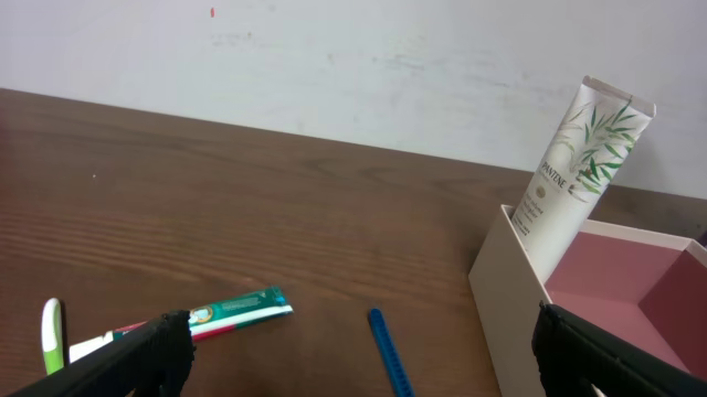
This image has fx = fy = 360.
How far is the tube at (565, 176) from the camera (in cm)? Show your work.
Physical size ≈ 4.6 cm
Endpoints: (540, 163), (600, 194)
Size in the image = √((600 − 540)² + (194 − 163)²) = 68 px
Distance = focal length × physical size ÷ size in the image = 360 × 4.6 ÷ 68 = 24.4 cm
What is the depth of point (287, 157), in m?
0.53
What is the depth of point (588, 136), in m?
0.24
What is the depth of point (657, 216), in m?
0.58
